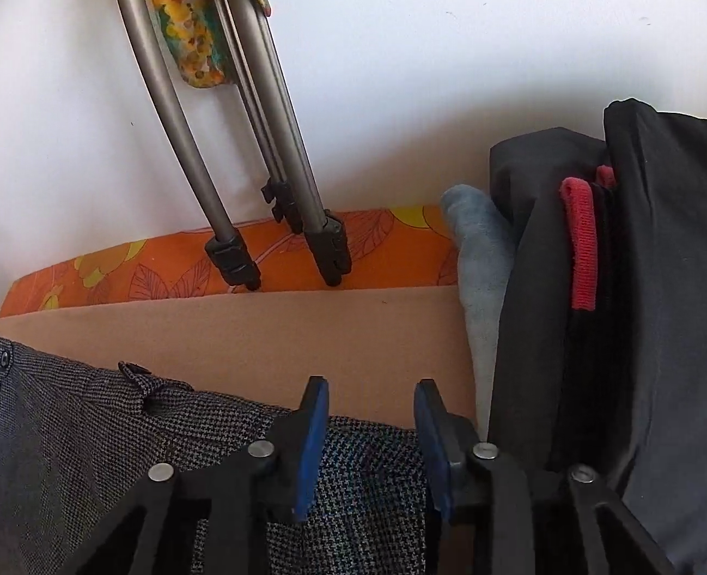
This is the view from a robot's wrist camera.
> Any idea how far pixel column 518, row 72 is from pixel column 504, row 358? [inches] Leave out the unit.
6.8
> What's the depth to pixel column 617, row 145? [inches] Leave out the unit.
4.3
> Who's farther from the camera here, pixel column 453, row 365 or pixel column 429, row 181?
pixel column 429, row 181
> If I drew a straight line from pixel column 453, row 365 to pixel column 617, row 145, how long would it be? [inches] Leave out the unit.
5.7
> Can you tell me which is farther away, pixel column 532, row 337 or pixel column 518, row 72?
pixel column 518, row 72
